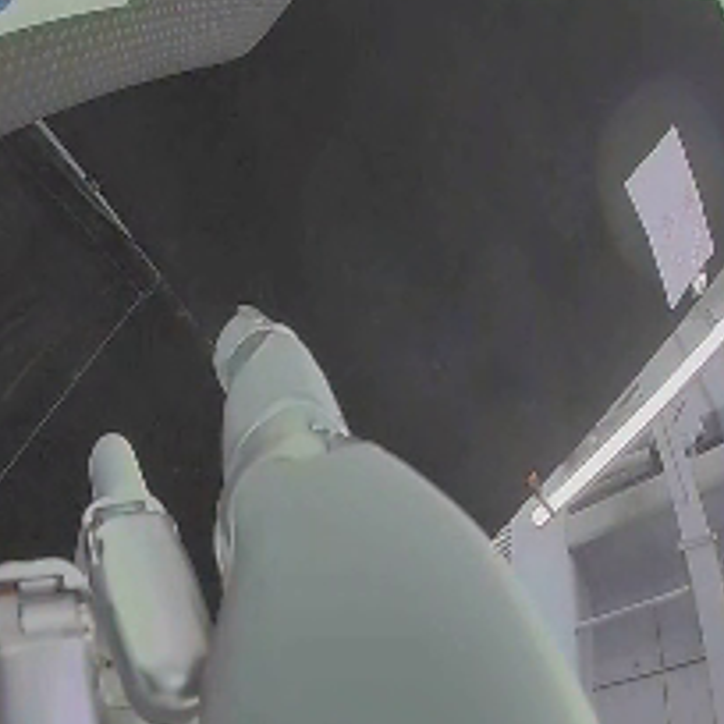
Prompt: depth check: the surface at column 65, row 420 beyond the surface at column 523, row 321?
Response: nope

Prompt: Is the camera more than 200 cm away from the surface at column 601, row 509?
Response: yep

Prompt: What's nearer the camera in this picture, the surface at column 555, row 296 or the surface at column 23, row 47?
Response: the surface at column 23, row 47

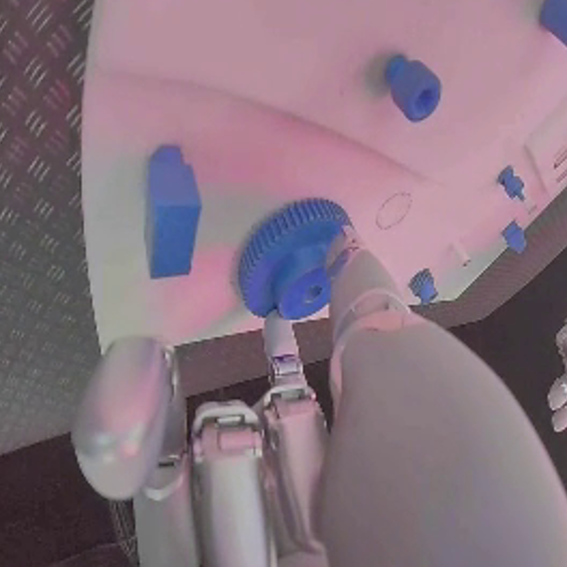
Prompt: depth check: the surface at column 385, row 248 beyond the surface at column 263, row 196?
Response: yep

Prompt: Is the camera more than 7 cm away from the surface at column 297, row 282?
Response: yep

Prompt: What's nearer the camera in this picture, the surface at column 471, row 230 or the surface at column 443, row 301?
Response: the surface at column 471, row 230

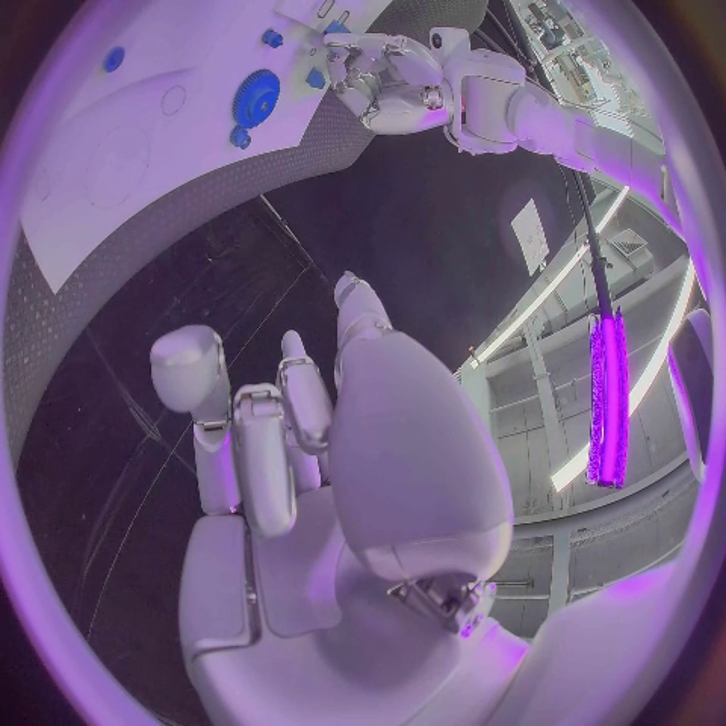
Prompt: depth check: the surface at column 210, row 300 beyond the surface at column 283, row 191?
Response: nope

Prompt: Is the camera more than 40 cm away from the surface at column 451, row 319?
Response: yep

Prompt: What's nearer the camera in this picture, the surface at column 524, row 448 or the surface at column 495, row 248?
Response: the surface at column 495, row 248

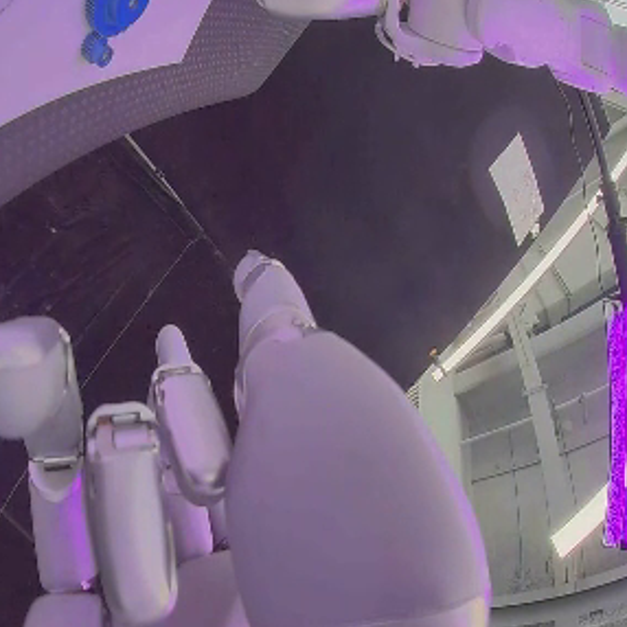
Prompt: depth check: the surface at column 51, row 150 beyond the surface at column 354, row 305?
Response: nope

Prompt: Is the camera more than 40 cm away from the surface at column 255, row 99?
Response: yep

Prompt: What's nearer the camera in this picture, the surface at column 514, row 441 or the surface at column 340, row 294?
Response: the surface at column 340, row 294

